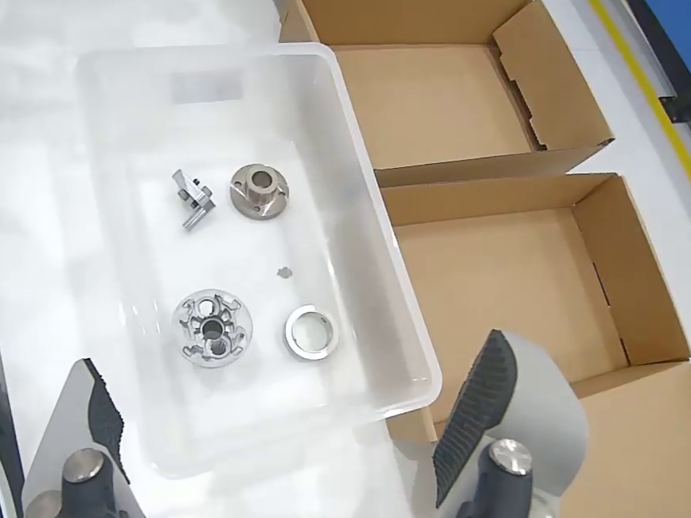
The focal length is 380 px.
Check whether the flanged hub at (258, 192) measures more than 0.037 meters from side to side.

Yes

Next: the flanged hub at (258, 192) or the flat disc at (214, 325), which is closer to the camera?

The flat disc

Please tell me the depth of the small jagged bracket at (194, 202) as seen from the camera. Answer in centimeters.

34.2 centimeters

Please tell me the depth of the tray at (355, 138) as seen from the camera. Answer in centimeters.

29.5 centimeters

